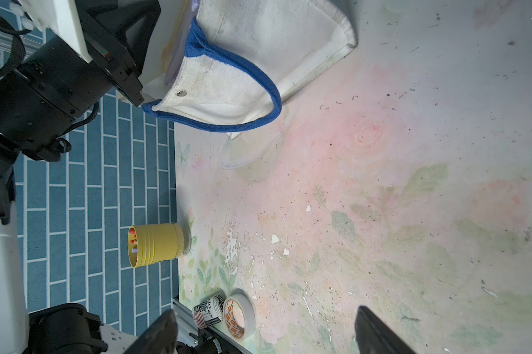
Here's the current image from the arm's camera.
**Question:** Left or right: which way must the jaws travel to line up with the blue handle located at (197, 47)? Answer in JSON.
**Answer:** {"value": "left"}

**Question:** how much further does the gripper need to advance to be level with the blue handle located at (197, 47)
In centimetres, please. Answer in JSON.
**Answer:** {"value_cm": 19.0}

